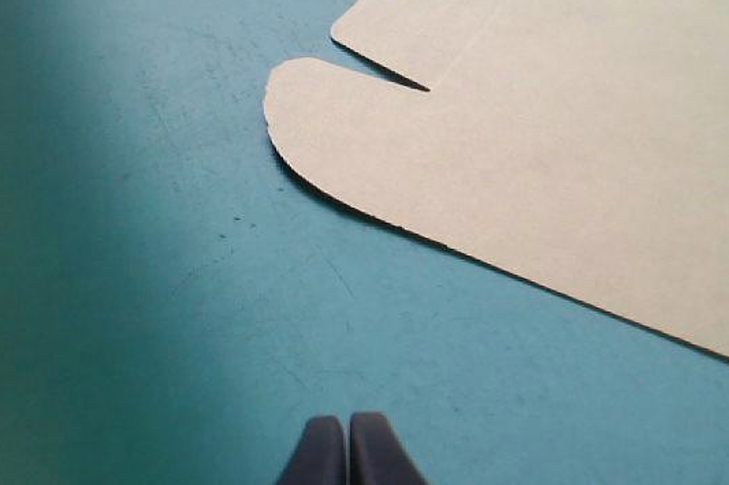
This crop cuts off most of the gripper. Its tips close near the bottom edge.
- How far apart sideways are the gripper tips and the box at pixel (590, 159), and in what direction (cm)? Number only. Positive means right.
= 12.7
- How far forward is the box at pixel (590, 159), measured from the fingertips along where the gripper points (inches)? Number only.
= 9.4
